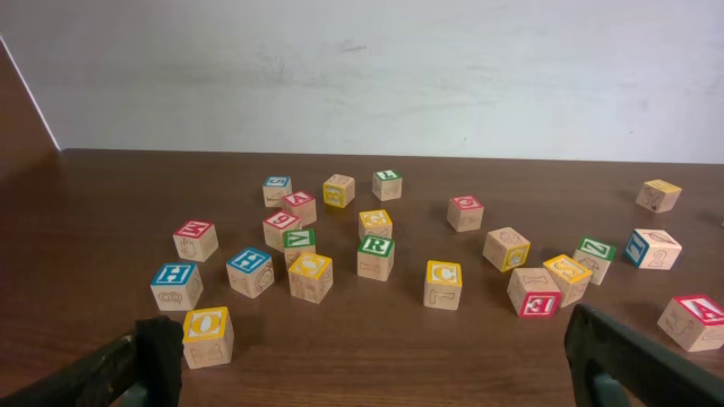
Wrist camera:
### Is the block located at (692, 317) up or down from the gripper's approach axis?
down

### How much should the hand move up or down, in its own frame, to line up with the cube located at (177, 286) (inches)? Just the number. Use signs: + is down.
4.9

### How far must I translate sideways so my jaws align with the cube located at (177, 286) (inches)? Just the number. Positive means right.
-6.1

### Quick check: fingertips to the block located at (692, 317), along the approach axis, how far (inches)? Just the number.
5.8

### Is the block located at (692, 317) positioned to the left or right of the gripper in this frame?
right

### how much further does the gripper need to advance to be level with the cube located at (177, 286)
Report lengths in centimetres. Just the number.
17.4

